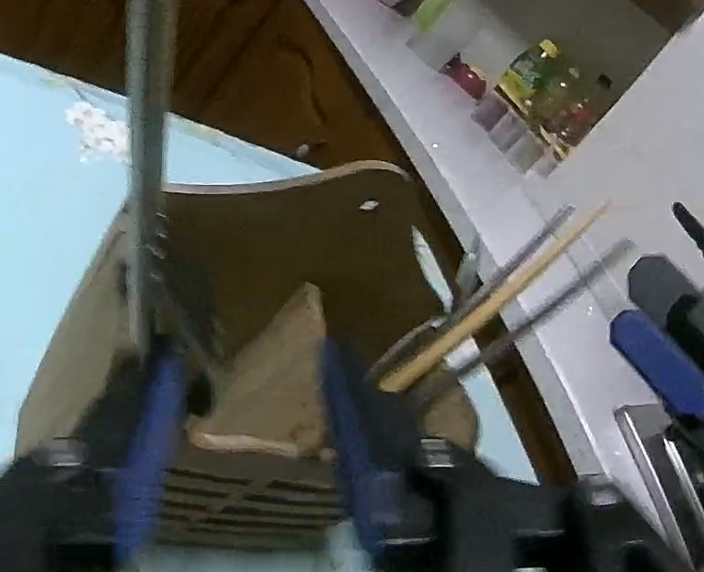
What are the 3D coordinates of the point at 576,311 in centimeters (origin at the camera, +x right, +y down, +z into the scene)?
(30.7, 4.1, 72.2)

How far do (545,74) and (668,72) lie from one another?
409mm

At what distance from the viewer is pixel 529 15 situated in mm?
1267

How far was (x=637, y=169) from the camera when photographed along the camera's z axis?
0.81m

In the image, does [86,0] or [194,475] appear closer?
[194,475]

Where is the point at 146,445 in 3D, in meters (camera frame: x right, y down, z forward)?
(-0.030, 0.025, 0.080)

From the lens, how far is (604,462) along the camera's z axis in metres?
0.49

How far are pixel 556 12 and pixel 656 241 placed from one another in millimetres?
735

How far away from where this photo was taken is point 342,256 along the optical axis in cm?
20.1

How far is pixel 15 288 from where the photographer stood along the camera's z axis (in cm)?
25.7

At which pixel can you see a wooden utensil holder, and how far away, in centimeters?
(261, 411), 19.1 centimeters

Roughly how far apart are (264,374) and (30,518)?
14.1 cm

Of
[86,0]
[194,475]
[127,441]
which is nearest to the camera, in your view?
[127,441]

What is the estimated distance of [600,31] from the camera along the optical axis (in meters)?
1.12

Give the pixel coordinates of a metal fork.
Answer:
(148, 119)

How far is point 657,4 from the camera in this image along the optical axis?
35.70 inches

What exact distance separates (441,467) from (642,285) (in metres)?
0.12

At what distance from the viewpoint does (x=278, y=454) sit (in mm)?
167

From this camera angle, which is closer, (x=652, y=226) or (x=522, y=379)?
(x=522, y=379)
